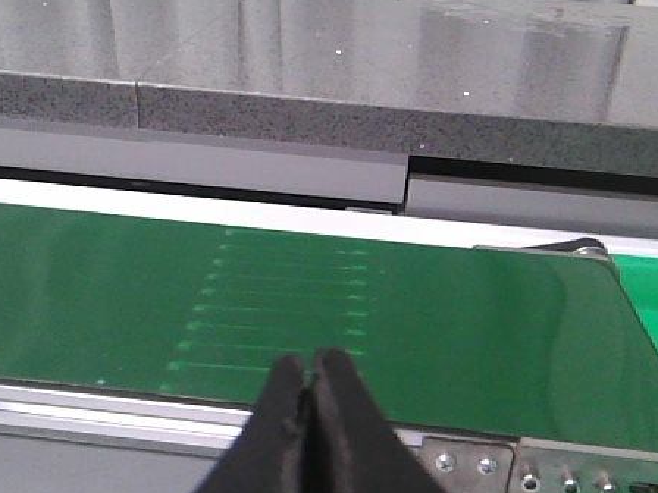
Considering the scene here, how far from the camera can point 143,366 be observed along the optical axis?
30.0cm

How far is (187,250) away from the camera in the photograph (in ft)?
1.270

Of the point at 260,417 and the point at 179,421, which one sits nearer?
the point at 260,417

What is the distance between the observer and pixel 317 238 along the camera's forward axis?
1.338 ft

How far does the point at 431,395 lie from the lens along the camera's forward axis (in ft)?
0.974

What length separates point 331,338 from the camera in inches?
12.85

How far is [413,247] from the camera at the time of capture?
405 mm

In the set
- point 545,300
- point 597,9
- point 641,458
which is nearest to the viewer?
point 641,458

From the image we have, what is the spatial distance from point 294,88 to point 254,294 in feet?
0.894

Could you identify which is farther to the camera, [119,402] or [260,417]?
[119,402]

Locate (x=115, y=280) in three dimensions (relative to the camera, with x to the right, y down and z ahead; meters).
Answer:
(-0.105, 0.017, 0.355)

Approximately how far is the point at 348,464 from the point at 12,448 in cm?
29.9

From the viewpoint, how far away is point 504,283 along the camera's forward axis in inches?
14.94

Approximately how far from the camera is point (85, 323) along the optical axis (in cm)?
32.2

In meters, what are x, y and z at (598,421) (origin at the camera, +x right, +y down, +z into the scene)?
(0.105, 0.068, 0.291)

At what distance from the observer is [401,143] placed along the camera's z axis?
568mm

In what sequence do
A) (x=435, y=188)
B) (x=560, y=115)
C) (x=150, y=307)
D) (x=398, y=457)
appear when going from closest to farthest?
(x=398, y=457)
(x=150, y=307)
(x=560, y=115)
(x=435, y=188)

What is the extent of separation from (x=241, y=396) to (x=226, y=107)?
32.7 cm

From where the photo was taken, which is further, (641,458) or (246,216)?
(246,216)

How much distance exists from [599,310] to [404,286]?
0.095 meters

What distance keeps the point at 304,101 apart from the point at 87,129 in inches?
7.24

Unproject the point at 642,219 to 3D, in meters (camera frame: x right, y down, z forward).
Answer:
(0.254, -0.023, 0.598)

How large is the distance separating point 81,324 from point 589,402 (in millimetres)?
218
